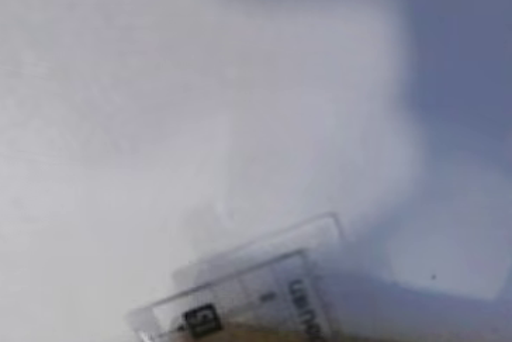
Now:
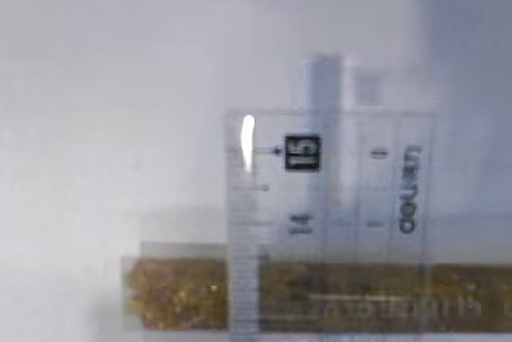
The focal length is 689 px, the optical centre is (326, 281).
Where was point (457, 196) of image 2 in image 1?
out of view
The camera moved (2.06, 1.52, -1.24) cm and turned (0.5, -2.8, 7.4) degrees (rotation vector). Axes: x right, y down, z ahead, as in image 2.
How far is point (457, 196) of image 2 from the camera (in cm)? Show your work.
Match in image 1: out of view, so can't triangulate
Depth by eye ≈ 13.8 cm
